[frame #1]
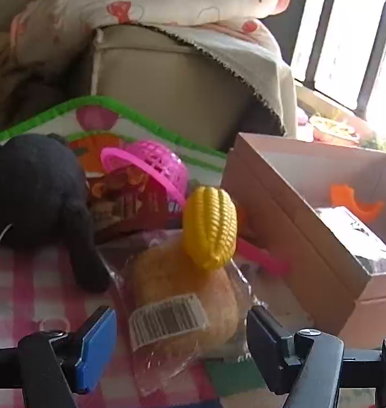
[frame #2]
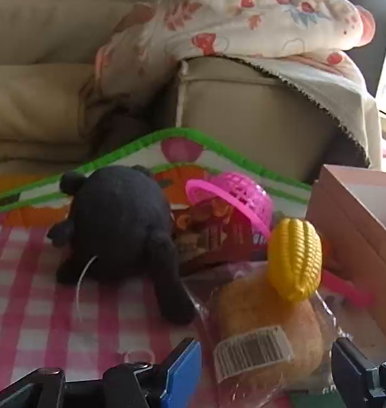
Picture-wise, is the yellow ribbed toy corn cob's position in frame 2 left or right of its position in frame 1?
right
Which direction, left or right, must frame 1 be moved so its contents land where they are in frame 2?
right
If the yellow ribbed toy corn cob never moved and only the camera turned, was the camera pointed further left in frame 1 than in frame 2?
no
